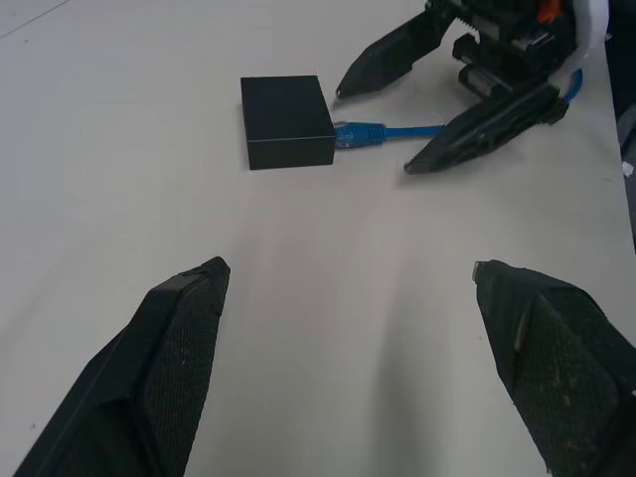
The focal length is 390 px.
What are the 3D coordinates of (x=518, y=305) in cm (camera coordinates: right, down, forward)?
(4.0, 1.3, 7.9)

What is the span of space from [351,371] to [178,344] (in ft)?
0.313

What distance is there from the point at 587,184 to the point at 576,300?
0.626ft

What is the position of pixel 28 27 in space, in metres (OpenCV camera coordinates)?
(-0.213, -0.157, 0.286)

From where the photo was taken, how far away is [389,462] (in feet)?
0.437

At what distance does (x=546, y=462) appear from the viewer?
2.79 inches

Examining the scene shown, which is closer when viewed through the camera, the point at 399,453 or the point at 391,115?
the point at 399,453

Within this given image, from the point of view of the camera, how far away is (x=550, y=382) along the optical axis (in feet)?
0.225

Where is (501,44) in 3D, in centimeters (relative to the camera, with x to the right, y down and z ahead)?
(9.3, -10.0, 19.8)

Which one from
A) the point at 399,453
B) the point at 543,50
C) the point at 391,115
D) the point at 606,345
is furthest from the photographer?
the point at 391,115

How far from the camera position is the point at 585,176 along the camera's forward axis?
0.740 feet

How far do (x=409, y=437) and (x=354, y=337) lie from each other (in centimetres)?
4.2

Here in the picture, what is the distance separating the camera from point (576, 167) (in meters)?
0.229

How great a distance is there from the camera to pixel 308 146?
20.6cm

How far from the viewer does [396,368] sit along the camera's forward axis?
0.502 feet

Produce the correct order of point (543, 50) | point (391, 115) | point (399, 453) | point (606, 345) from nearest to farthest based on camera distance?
point (606, 345)
point (399, 453)
point (543, 50)
point (391, 115)

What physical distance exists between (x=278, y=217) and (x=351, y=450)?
0.109 metres

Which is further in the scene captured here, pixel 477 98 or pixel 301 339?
pixel 477 98

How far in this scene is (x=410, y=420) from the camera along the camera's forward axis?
14.2 cm

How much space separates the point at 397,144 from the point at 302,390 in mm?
152

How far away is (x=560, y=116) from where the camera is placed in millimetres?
212

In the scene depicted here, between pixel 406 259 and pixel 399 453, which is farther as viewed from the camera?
pixel 406 259

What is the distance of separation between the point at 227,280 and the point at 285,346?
5.8 centimetres
